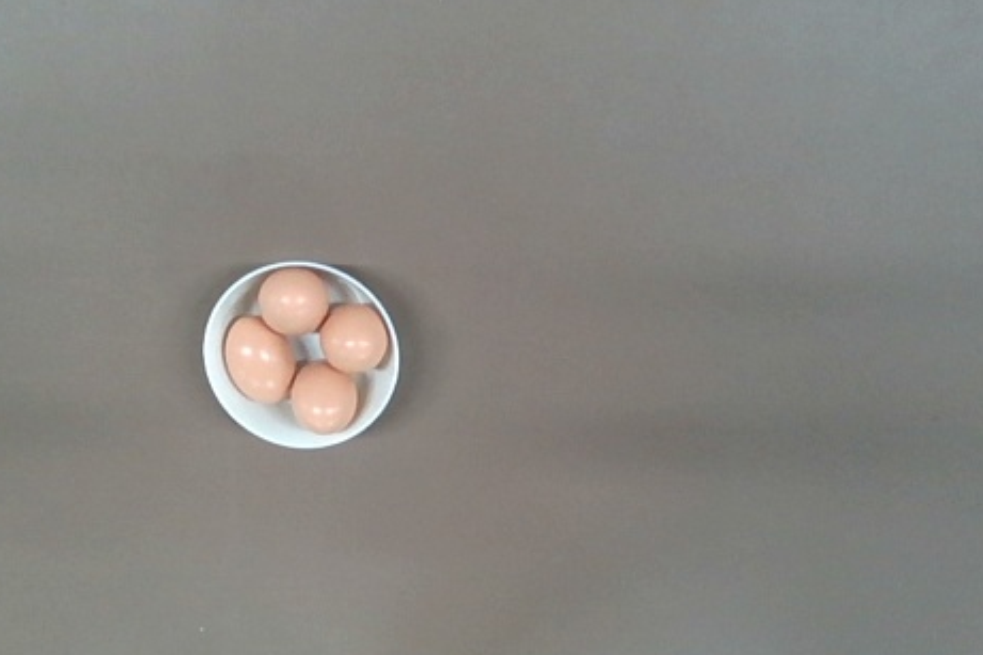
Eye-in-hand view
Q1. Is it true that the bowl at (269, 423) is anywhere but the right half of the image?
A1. Yes.

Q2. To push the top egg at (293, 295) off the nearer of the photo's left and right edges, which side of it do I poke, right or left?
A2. Right.

